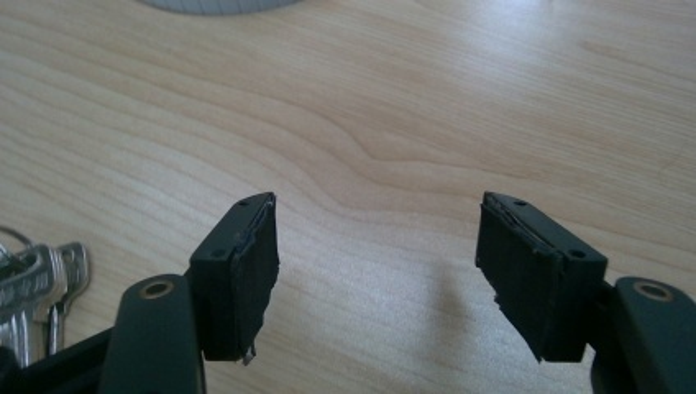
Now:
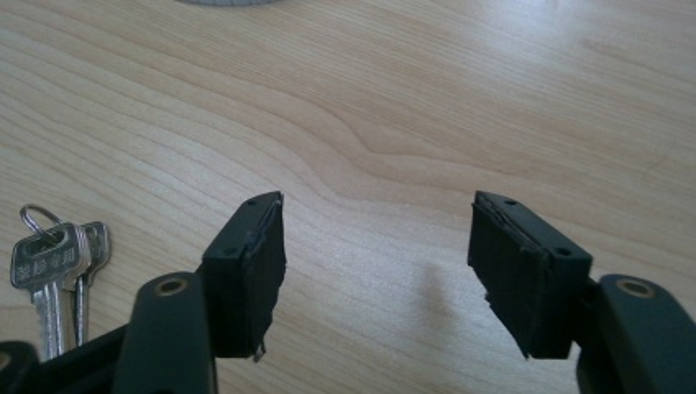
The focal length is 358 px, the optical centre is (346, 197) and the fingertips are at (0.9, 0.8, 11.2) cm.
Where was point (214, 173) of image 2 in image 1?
[205, 186]
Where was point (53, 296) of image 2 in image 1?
[21, 329]
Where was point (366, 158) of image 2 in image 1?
[369, 165]
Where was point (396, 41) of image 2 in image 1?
[393, 47]
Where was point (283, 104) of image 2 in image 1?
[278, 112]
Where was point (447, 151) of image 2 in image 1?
[453, 156]
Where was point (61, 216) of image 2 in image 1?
[33, 238]
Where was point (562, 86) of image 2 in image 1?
[565, 87]
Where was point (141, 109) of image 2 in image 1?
[126, 120]
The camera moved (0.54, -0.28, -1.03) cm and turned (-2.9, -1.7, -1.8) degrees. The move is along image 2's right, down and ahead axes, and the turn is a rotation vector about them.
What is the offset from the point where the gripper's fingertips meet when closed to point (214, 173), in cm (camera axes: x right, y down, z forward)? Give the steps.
Match in image 1: (205, 186)
Lens distortion: small
Corrected for the turn = (205, 186) rotated by (2.9, 1.7, 1.8) degrees = (217, 164)
Shift in y = 164 − 173 = -9 px, too small to triangulate
Depth ≈ 15.0 cm
Right of the camera = (x − centre x) × depth / focal length = (214 − 346) × 15.0 / 358 = -5.5 cm
Down from the camera = (y − centre y) × depth / focal length = (173 − 197) × 15.0 / 358 = -1.0 cm
Offset = (right, down, depth) − fingertips = (-5.5, -1.0, 15.0) − (0.9, 0.8, 11.2) = (-6.4, -1.8, 3.8) cm
Between the fingers? no
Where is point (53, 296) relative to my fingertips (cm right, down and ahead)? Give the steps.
Match in image 1: (21, 329)
Lens distortion: small, but the parallax is too slight for a reliable depth
Depth ≈ 12.1 cm
Right of the camera = (x − centre x) × depth / focal length = (53 − 346) × 12.1 / 358 = -9.9 cm
Down from the camera = (y − centre y) × depth / focal length = (296 − 197) × 12.1 / 358 = 3.3 cm
Offset = (right, down, depth) − fingertips = (-9.9, 3.3, 12.1) − (0.9, 0.8, 11.2) = (-10.8, 2.5, 0.9) cm
Between the fingers? no
